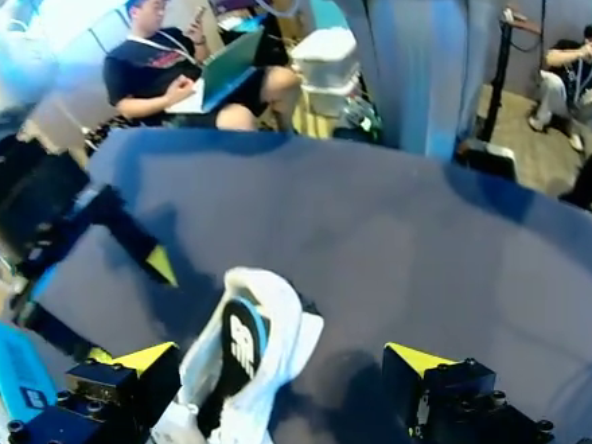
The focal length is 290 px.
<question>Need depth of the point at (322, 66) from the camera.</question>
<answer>Approximately 55.9 inches</answer>
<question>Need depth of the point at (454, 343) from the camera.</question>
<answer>Approximately 10.1 inches</answer>
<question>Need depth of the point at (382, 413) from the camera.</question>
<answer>Approximately 9.3 inches</answer>
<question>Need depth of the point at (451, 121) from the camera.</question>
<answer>Approximately 25.3 inches</answer>
